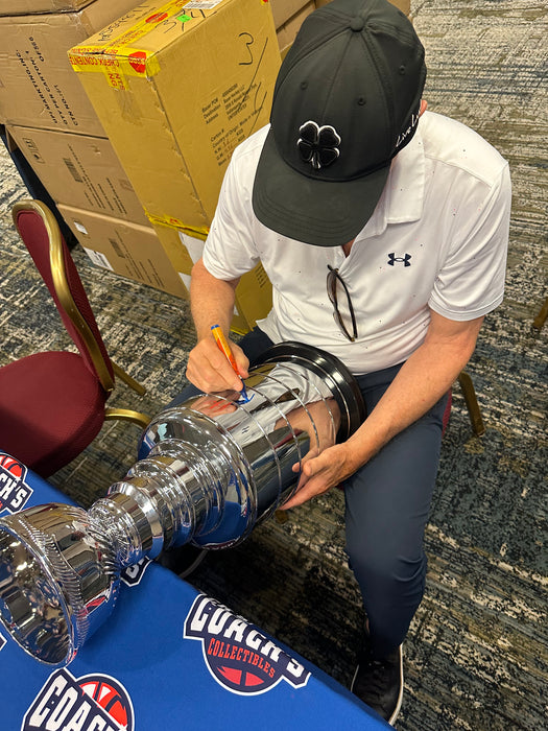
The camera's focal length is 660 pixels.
The white polo shirt at [389, 252] and point [530, 387]: distance? I need it in centimetres.
92

Need depth of the gold chair frame at [78, 316] from the camera. I need it in centimetres.
149

For the log: distance between the navy pants at [385, 510] and the gold chair frame at [78, 316]? I need it in centimetres.
79

Next, the distance between point [484, 245] and the black shoe at [380, 683]. I need it in centimetres.
99

Length of the straight line joining point [220, 261] and point [212, 487]? I need it in centimetres.
60

Depth of the white polo shirt at [389, 252] from the viewer? I need it in centimetres.
124

Looking at this photo, what's the depth of the navy pants at [385, 510]? I need it in centimetres.
129

How far does the camera sit from the black shoe at [380, 683]? I need it in centimetres.
149

